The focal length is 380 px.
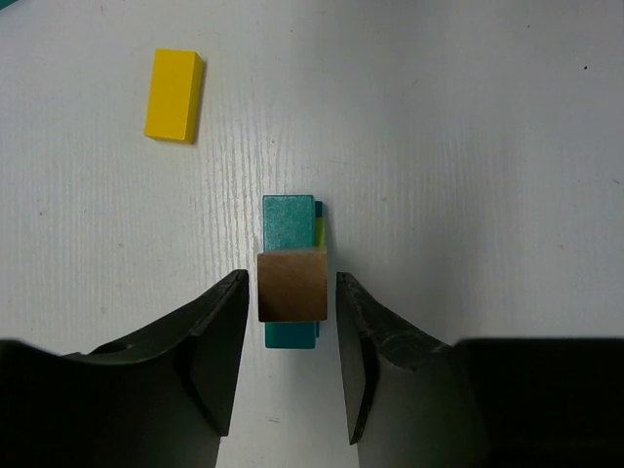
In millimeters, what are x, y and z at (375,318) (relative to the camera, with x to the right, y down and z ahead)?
(18, 20, 95)

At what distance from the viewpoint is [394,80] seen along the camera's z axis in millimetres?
216

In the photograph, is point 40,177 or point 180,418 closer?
point 180,418

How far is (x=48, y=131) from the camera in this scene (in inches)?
9.08

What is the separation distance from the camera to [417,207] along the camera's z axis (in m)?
0.216

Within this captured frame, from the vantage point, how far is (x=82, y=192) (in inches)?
9.05

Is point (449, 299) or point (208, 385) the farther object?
point (449, 299)

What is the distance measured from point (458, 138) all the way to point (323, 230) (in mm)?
93

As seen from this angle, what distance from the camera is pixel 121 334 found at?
22.9 centimetres

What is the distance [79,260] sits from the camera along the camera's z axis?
0.231 m

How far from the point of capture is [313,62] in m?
0.219

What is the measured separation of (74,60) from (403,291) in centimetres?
23.9

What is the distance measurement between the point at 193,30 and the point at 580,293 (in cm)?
26.7

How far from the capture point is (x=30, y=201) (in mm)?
232

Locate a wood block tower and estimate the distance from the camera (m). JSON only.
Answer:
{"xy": [291, 283], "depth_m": 0.135}

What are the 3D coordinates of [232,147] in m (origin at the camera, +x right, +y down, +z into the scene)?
(-0.042, -0.052, 0.223)

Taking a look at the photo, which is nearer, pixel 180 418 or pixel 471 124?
pixel 180 418
